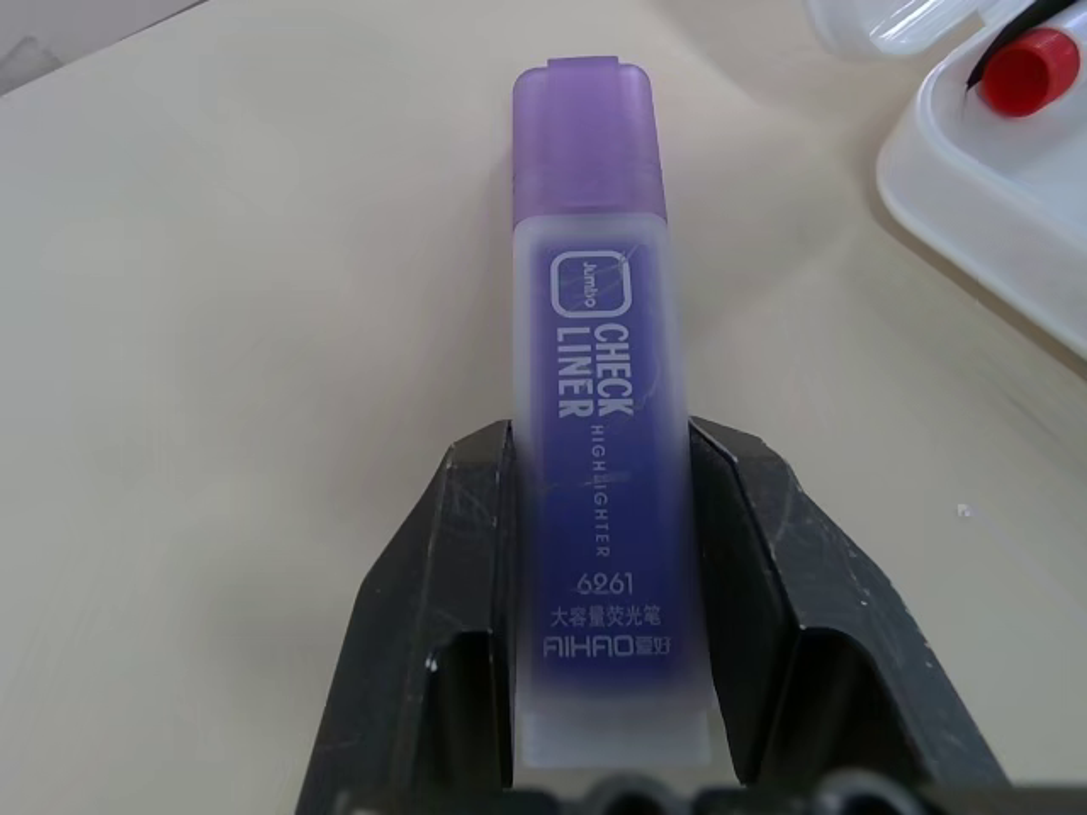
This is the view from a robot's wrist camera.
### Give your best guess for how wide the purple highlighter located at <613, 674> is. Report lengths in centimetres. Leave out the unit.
2.1

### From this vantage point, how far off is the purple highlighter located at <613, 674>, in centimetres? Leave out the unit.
7.6

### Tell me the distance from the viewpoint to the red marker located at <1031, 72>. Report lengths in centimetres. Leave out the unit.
12.1

